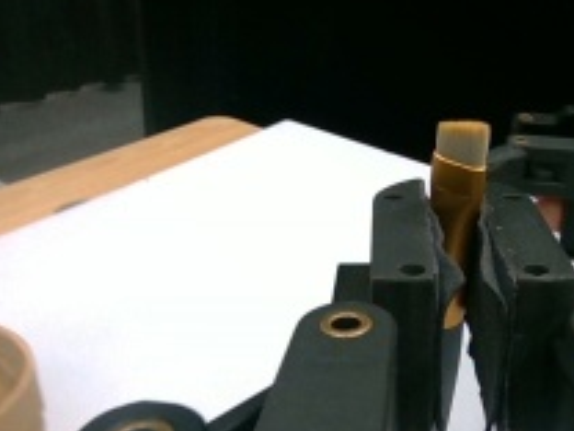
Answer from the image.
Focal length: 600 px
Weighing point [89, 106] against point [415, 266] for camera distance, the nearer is point [415, 266].
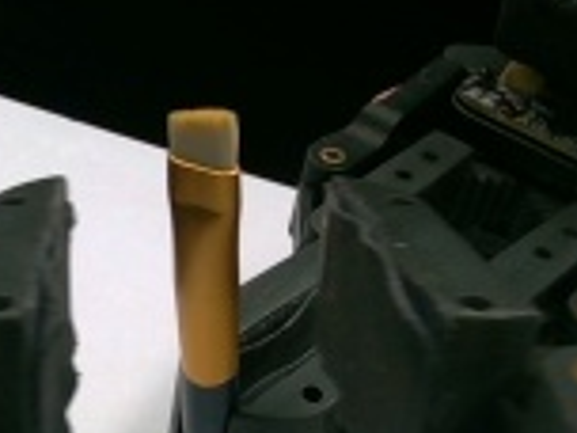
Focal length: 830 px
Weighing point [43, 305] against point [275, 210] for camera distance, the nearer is point [43, 305].
